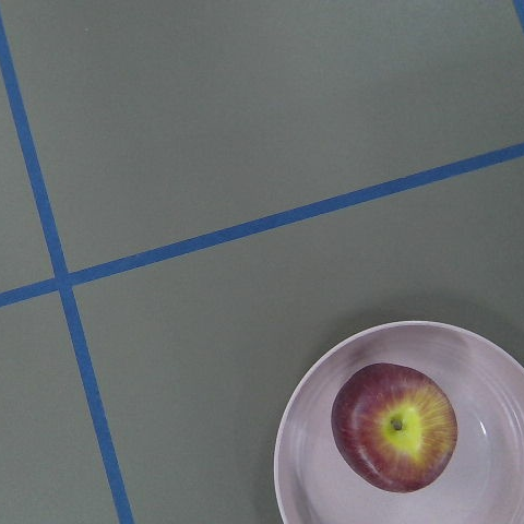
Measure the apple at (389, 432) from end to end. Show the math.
Actual size ≈ 7.3 cm
Edges: (358, 474), (429, 379)
Apparent size = √((429 - 358)² + (474 - 379)²) = 119 px
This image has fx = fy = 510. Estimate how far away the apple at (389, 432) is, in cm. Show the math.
Depth = focal length × actual size / apparent size = 510 × 7.3 / 119 = 31.3 cm
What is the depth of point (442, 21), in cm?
40.1
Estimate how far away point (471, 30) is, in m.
0.40
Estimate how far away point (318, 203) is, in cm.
38.9
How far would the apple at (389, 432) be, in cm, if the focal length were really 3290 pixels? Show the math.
Depth = focal length × actual size / apparent size = 3290 × 7.3 / 119 = 201.8 cm
